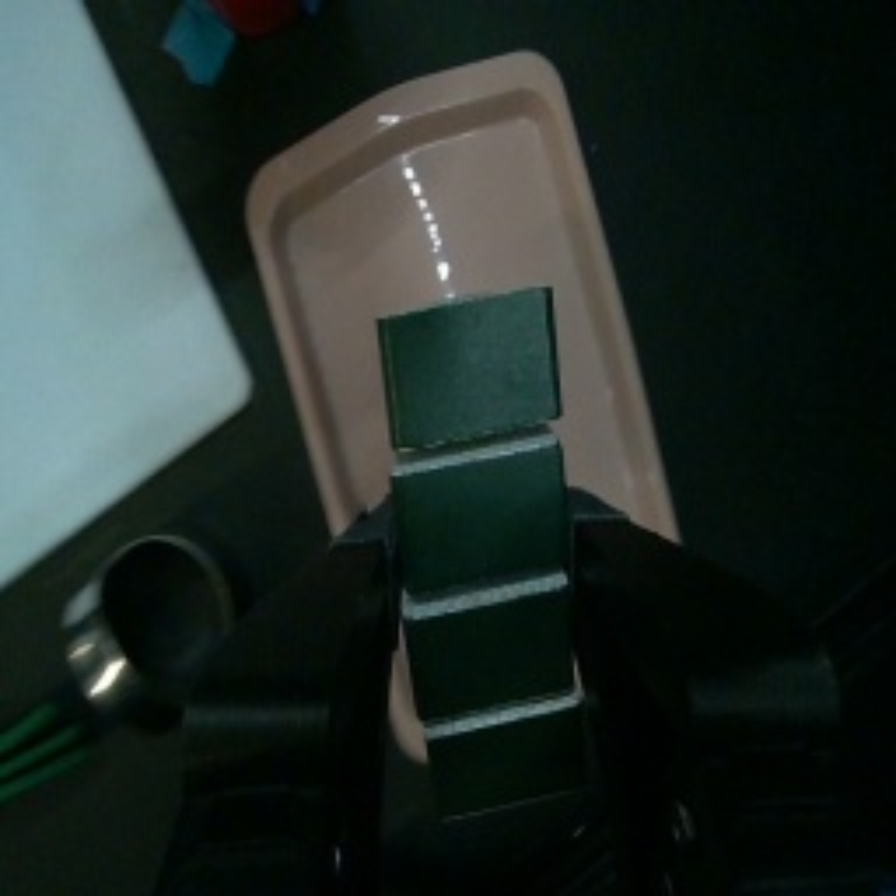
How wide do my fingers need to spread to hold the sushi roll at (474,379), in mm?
29 millimetres
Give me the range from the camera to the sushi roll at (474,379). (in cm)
9.7 centimetres
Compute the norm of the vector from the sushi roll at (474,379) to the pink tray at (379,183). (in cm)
17.7 centimetres
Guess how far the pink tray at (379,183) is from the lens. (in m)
0.249 metres
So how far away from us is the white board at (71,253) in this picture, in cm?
23.3 centimetres
